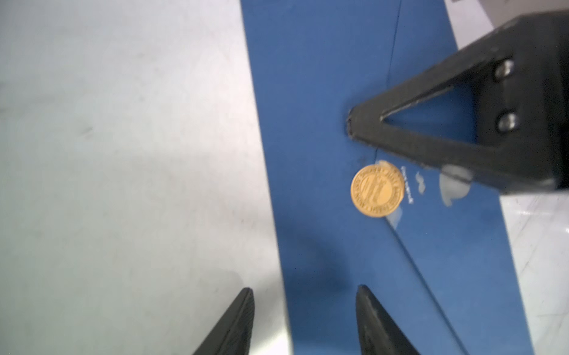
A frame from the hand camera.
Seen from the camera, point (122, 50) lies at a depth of 87 millimetres.
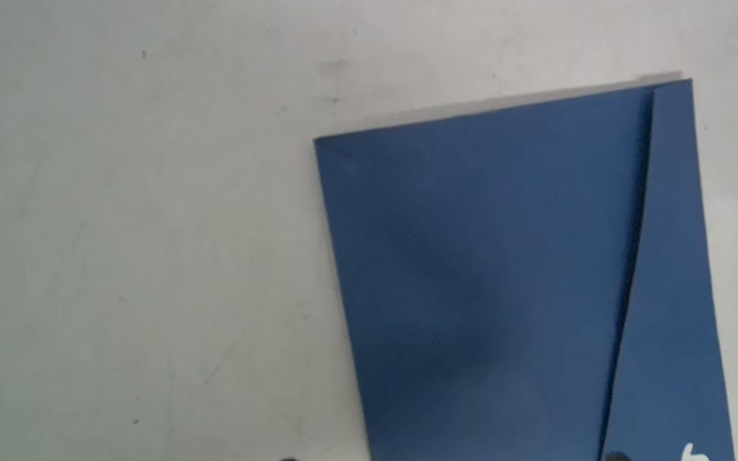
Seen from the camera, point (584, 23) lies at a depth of 122 millimetres.
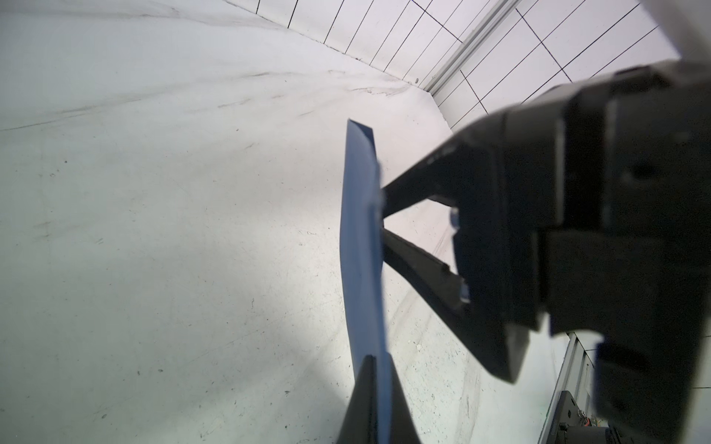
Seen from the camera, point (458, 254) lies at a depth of 71 millimetres.
